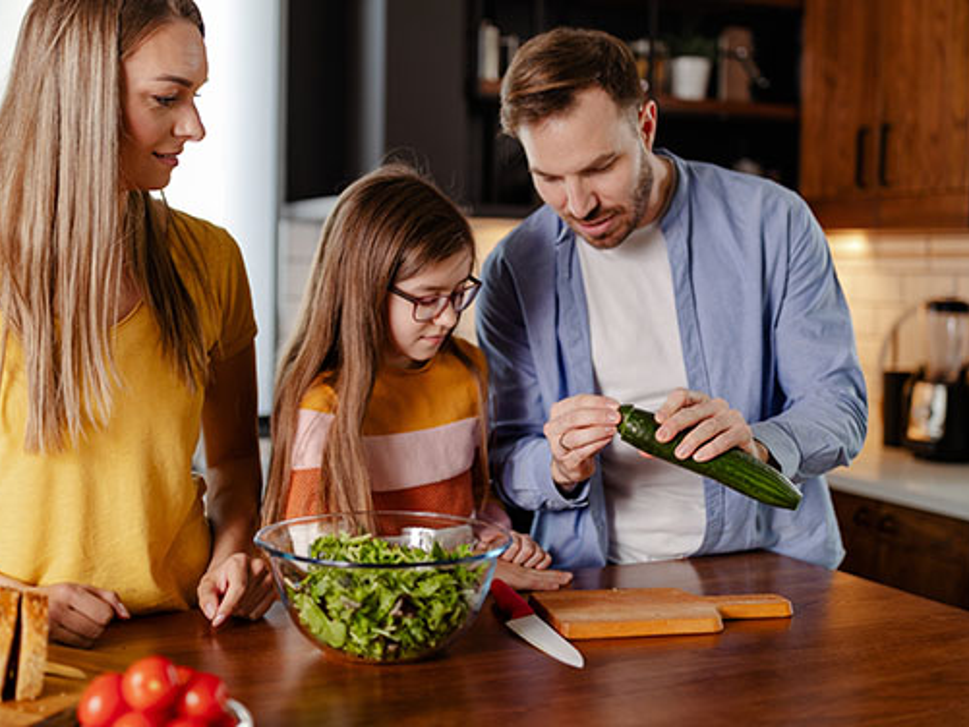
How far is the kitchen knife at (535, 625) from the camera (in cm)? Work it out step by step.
Edge pixels: (491, 583), (581, 668)
Actual size parallel to the image plane ≈ 16.0 cm
Size in the image = √((581 - 491)² + (668 - 583)²) = 124 px
Focal length ≈ 1200 px
Depth = focal length × actual size / size in the image = 1200 × 16.0 / 124 = 154.8 cm
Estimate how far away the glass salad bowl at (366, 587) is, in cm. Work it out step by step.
Edge pixels: (257, 547), (507, 547)
Actual size parallel to the image plane ≈ 29.0 cm
Size in the image = 507 - 257 = 250 px
Depth = focal length × actual size / size in the image = 1200 × 29.0 / 250 = 139.2 cm
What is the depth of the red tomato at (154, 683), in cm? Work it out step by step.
Edge pixels: (121, 681), (180, 681)
Actual size parallel to the image plane ≈ 5.4 cm
Size in the image = 180 - 121 = 59 px
Depth = focal length × actual size / size in the image = 1200 × 5.4 / 59 = 109.8 cm
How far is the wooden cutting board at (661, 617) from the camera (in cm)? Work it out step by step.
Edge pixels: (542, 616), (792, 609)
Actual size parallel to the image plane ≈ 33.5 cm
Size in the image = √((792 - 542)² + (616 - 609)²) = 250 px
Depth = focal length × actual size / size in the image = 1200 × 33.5 / 250 = 160.8 cm
